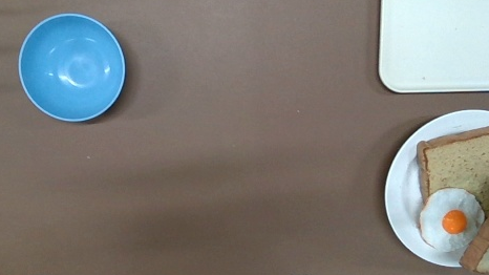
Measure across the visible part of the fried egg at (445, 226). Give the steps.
Real size ~ 9.0 cm
Edge pixels: (434, 248), (466, 191)
Size in pixels = sqrt((466 - 434)**2 + (248 - 191)**2) = 65 px
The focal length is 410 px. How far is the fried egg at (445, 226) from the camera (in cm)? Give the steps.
Depth = focal length * real size / size in pixels = 410 * 9.0 / 65 = 56.8 cm
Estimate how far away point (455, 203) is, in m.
0.55
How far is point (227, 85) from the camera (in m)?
0.56
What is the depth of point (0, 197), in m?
0.58
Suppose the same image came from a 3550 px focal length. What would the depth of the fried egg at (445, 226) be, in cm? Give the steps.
Depth = focal length * real size / size in pixels = 3550 * 9.0 / 65 = 491.5 cm
